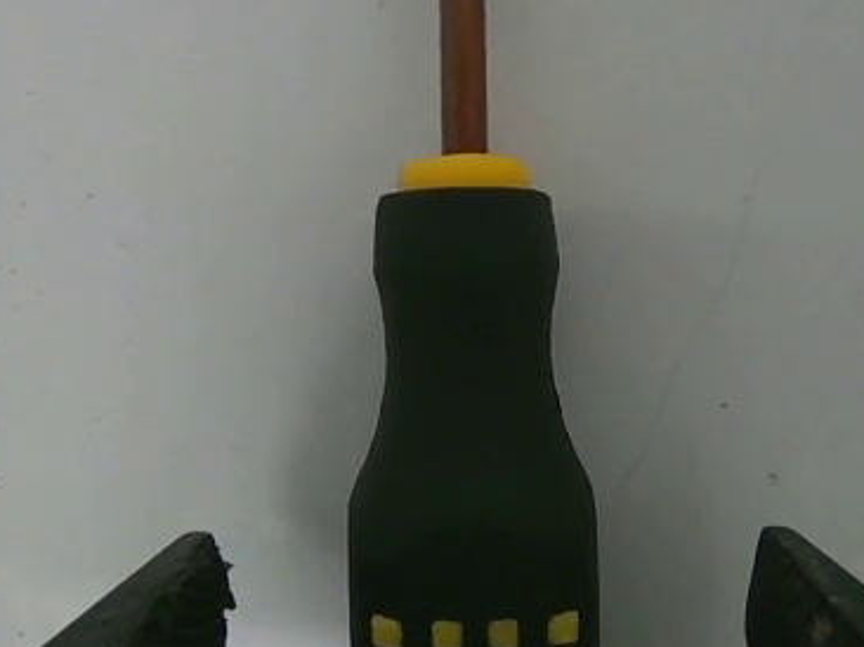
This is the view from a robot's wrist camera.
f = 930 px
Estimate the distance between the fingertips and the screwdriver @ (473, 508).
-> 16 mm
